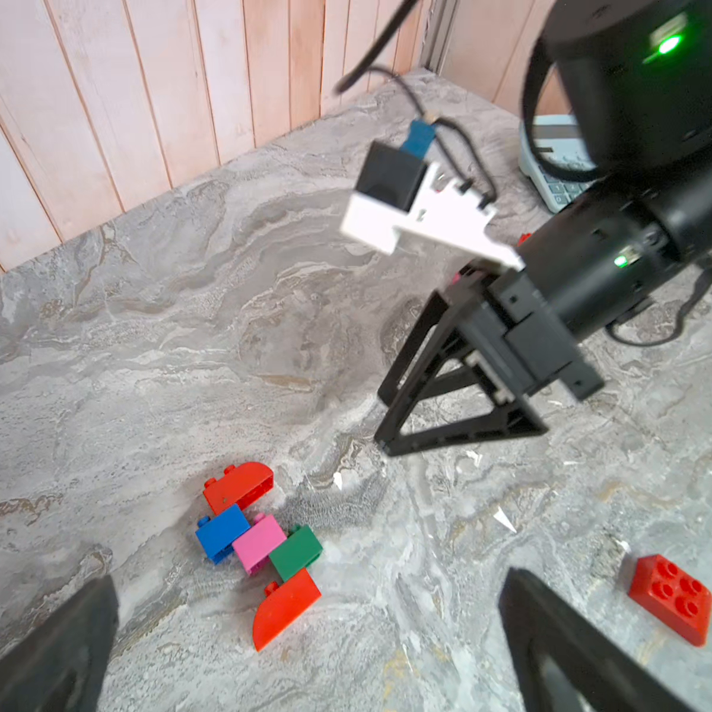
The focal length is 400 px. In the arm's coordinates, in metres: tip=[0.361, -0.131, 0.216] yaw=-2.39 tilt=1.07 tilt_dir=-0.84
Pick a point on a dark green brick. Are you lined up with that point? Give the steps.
Dark green brick: at (298, 552)
Where the gripper would land if lowered straight down: (296, 632)
Error right in the image: about -0.001 m
Error up in the image: about 0.040 m
Image right, in the arm's axes = (cos(yaw), sin(yaw)) = (cos(-2.39), sin(-2.39)) = (-0.731, -0.683)
Image up, in the arm's axes = (-sin(yaw), cos(yaw)) = (0.683, -0.731)
Move = error right * image right + error up * image up = -0.001 * (-0.731, -0.683) + 0.040 * (0.683, -0.731) = (0.028, -0.029) m
New position = tip + move = (0.361, -0.131) + (0.028, -0.029) = (0.389, -0.160) m
Distance to move = sqrt(0.028^2 + (-0.029)^2) = 0.040 m
Lined up (within 0.02 m)? 0.040 >= 0.02, so no
